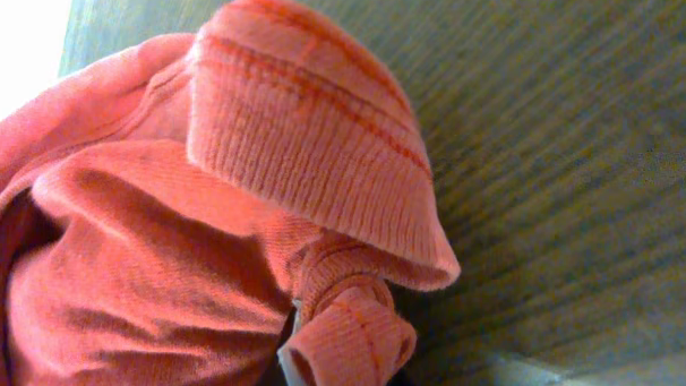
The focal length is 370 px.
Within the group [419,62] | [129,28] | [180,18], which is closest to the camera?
[419,62]

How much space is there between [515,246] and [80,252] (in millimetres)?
112

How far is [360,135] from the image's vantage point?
0.231 ft

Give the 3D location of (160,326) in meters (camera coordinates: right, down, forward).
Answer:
(-0.051, 0.037, 0.100)

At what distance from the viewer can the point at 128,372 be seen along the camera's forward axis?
0.336 feet

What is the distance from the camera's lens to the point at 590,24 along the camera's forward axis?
6.5 cm

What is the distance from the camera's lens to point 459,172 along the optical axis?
0.271 ft

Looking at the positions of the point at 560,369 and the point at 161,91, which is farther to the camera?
the point at 161,91

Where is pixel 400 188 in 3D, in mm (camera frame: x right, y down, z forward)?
(12, -1, 75)

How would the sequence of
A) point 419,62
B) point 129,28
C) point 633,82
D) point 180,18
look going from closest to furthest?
point 633,82 → point 419,62 → point 180,18 → point 129,28

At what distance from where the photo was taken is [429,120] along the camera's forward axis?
85mm

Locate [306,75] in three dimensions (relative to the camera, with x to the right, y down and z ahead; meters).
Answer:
(-0.007, -0.021, 0.065)

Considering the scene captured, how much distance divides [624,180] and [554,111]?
0.02m

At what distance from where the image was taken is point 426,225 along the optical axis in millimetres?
77

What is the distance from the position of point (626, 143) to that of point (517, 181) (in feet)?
0.06

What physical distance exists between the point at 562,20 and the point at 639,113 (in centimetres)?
2.1

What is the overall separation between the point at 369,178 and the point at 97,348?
0.303 feet

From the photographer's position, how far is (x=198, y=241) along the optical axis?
0.10m

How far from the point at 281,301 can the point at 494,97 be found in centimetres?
7.2

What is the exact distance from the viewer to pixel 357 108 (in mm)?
69

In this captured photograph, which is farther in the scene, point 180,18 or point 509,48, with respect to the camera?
point 180,18

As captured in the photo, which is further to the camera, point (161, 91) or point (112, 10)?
point (112, 10)

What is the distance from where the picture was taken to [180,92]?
3.93 inches
